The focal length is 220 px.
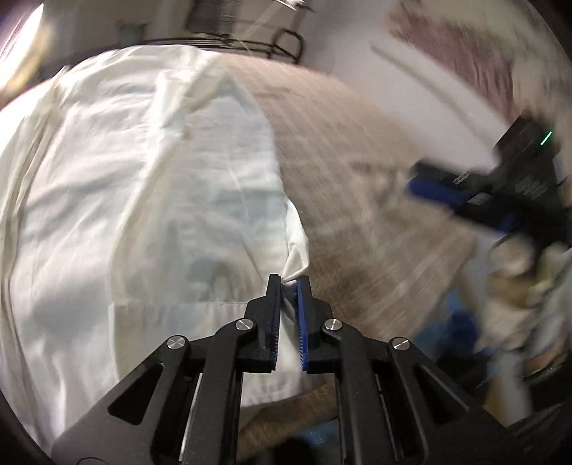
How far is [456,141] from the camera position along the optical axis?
2.355 ft

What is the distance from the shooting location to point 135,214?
11.7 centimetres

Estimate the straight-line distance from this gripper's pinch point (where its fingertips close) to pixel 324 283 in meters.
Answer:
0.032

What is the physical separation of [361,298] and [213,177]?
0.144 m

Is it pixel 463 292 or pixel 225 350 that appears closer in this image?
pixel 225 350

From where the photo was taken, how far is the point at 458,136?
0.697 m

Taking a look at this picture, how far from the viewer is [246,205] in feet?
0.516

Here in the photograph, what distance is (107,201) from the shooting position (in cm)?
11.1

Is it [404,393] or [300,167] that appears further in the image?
[300,167]

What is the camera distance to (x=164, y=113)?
0.170m

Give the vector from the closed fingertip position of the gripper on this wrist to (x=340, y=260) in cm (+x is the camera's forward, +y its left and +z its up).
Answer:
(3.5, -4.0, 1.0)

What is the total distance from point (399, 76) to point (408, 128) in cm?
29.1

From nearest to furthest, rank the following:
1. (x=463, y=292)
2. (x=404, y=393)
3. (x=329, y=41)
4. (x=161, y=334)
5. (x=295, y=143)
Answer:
(x=404, y=393) < (x=161, y=334) < (x=295, y=143) < (x=463, y=292) < (x=329, y=41)

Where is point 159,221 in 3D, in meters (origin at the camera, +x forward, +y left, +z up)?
(0.123, 0.082, 0.004)

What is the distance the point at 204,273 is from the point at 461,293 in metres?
1.017

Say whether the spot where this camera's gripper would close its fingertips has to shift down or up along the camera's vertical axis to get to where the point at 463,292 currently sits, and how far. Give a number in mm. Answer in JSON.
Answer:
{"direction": "down", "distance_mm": 252}

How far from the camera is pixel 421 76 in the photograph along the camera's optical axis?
2.361 feet

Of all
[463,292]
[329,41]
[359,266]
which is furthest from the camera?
[329,41]

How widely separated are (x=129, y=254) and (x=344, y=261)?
14.9 centimetres

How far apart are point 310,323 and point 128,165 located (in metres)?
0.163

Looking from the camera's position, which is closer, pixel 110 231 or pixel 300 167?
pixel 110 231

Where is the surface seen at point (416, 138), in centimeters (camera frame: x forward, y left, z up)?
(89.5, -63.3, 44.1)

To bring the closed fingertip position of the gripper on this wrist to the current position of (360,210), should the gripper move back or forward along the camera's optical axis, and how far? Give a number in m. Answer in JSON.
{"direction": "forward", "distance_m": 0.078}

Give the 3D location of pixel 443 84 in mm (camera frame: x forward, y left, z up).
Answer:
(646, -699, 643)

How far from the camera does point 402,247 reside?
19.8 centimetres

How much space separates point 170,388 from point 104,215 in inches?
4.69

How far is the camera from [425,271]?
0.631 ft
